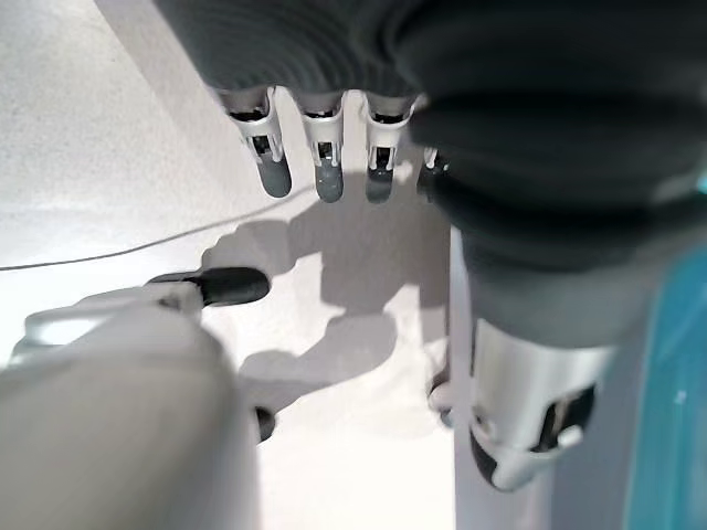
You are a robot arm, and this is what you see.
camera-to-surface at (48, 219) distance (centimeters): 54.5
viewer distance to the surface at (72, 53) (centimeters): 54.0
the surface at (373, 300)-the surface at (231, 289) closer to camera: surface at (231, 289)
